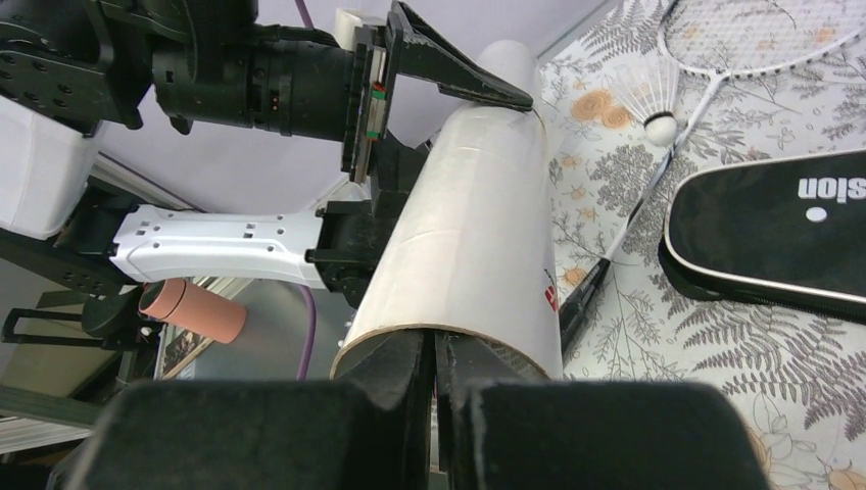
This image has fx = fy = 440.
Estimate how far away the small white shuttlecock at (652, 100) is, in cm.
44.0
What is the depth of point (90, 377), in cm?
259.1
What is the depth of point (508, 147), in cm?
20.7
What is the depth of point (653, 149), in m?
0.423
